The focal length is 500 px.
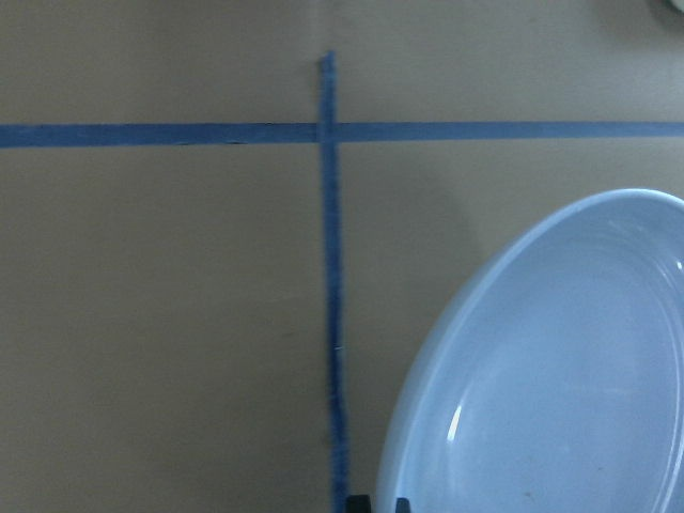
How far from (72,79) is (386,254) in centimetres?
16.6

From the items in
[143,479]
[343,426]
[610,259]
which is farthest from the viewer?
[343,426]

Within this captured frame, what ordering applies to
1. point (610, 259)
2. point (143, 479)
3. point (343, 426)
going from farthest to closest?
point (343, 426)
point (143, 479)
point (610, 259)

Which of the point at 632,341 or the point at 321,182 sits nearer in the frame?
the point at 632,341

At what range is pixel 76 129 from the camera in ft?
0.695

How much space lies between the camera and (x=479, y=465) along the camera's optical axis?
0.639 feet

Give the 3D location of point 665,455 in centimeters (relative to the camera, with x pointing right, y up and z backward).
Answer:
(14.7, -9.0, -22.5)

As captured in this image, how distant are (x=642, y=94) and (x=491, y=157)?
4.97 inches

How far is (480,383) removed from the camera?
0.201 m

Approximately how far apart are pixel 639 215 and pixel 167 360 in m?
0.210

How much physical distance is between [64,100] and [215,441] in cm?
16.7

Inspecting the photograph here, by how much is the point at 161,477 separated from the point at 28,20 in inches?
8.15

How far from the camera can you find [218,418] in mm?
238

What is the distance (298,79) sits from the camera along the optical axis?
0.243 meters

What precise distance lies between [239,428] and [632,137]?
296 millimetres

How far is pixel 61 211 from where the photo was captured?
0.693 ft

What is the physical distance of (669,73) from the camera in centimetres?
32.7

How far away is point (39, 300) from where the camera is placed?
0.689 ft

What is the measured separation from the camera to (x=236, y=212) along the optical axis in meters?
0.236

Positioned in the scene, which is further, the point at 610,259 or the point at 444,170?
the point at 444,170

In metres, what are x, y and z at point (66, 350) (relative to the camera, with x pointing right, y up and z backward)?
(-0.119, -0.040, -0.214)

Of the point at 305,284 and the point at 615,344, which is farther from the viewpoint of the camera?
the point at 305,284

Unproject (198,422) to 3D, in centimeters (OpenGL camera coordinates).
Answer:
(-6.8, -7.8, -23.5)
